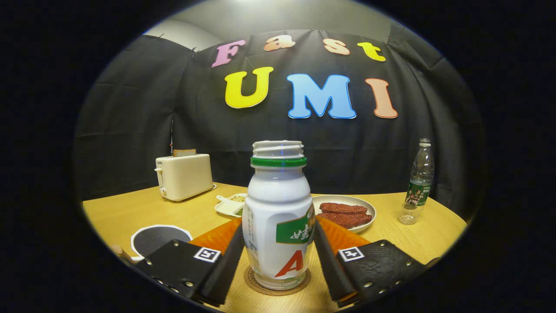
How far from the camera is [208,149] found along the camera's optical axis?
0.826m

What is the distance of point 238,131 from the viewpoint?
0.755 meters

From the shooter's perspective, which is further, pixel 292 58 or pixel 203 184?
pixel 292 58

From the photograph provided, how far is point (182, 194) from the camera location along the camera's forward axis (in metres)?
0.382

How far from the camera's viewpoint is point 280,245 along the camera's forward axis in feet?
0.301

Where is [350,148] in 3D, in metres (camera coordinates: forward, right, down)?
(0.610, 0.323, -0.070)

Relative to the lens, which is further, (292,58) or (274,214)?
(292,58)

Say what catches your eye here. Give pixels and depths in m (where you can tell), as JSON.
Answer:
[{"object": "round brown coaster", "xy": [278, 292]}, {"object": "white plastic uncapped bottle", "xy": [278, 217], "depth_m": 0.092}]

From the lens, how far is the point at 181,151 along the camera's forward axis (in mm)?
475

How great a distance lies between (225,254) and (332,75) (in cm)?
83.8

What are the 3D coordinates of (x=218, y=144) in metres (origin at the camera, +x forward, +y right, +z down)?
(0.801, -0.379, -0.124)

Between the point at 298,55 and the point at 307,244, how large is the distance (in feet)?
3.106

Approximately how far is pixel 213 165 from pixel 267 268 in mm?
844

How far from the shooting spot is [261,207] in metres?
0.095

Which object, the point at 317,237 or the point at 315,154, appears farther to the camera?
the point at 315,154

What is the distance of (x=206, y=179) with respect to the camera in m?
0.512

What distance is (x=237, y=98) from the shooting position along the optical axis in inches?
29.09

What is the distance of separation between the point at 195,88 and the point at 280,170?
1197 millimetres
